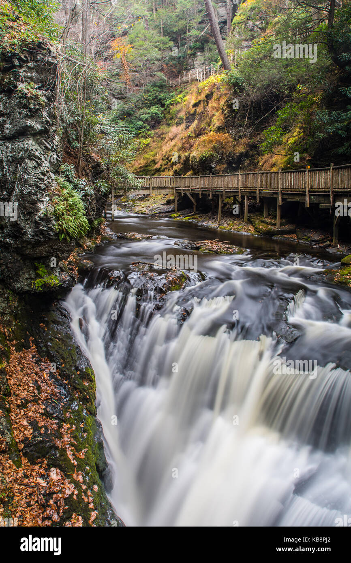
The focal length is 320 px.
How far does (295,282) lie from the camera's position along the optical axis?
32.9 feet

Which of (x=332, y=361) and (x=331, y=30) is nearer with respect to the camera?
(x=332, y=361)

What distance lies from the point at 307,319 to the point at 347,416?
8.95ft

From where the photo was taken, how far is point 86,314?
877cm

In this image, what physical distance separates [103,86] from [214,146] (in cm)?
1543

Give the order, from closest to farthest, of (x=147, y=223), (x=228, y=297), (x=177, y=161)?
(x=228, y=297) → (x=147, y=223) → (x=177, y=161)

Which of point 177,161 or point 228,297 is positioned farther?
point 177,161

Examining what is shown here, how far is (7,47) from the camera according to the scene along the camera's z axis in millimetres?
6570

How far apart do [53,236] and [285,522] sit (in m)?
6.31

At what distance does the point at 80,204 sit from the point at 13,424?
4.60 meters

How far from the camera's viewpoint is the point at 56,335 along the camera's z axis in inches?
274

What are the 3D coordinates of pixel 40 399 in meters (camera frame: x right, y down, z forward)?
(-2.29, 2.01, 5.47)

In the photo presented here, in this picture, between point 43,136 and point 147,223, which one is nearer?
point 43,136

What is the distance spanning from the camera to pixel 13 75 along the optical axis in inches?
252

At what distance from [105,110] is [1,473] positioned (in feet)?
60.2

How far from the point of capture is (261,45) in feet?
67.5

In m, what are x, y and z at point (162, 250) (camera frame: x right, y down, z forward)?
(-0.56, -1.38, 14.14)

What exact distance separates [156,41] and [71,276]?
149ft

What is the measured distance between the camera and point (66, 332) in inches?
290

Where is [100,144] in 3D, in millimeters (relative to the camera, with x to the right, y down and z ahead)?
(-3347, -6108, 14352)

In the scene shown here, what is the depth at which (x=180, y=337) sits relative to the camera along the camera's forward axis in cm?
784

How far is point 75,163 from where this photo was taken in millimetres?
11398
